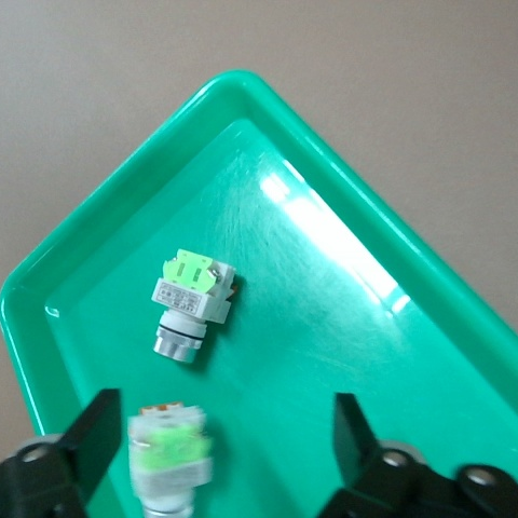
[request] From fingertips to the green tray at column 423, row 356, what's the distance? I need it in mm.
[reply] 106
